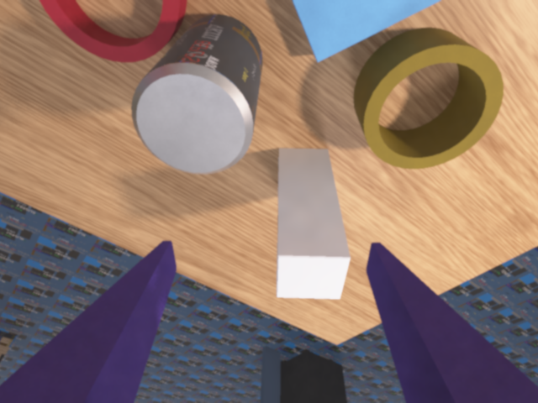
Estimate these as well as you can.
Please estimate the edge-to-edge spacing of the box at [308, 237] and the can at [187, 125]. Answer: 6.3 cm.
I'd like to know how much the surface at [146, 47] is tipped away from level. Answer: 0°.
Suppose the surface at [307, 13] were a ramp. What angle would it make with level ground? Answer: 0°.
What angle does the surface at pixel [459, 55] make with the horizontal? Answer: 0°.
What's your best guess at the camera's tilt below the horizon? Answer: 50°.
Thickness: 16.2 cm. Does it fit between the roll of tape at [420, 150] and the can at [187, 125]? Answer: No.
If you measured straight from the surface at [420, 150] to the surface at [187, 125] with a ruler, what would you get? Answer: 20.0 cm.
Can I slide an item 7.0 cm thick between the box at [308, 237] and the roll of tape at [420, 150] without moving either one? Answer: No.
